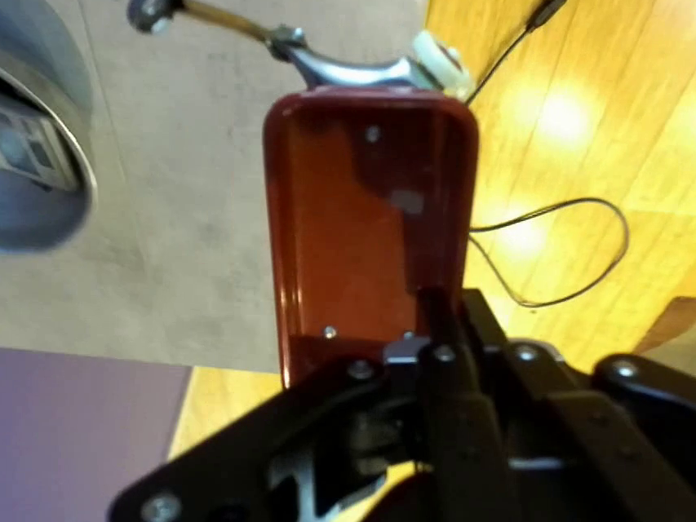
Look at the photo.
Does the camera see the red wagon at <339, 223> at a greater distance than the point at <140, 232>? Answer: no
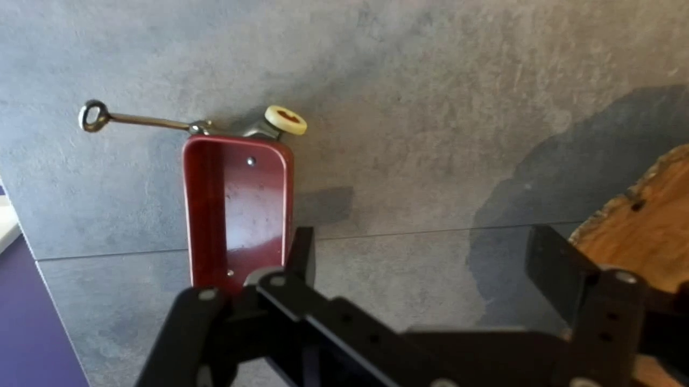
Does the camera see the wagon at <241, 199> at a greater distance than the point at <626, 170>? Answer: no
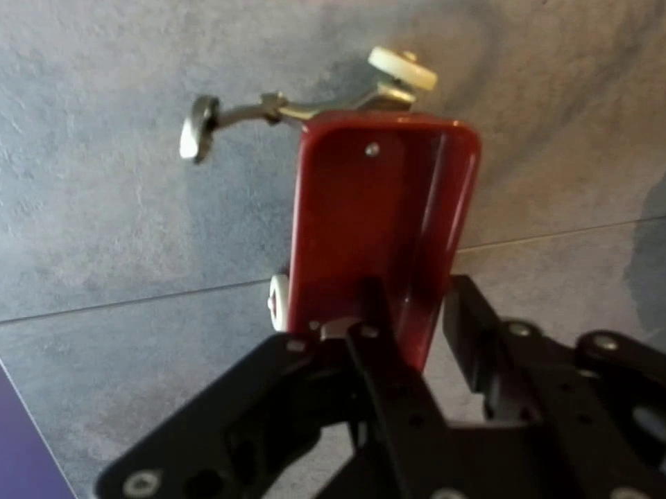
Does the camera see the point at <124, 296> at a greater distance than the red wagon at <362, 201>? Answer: yes
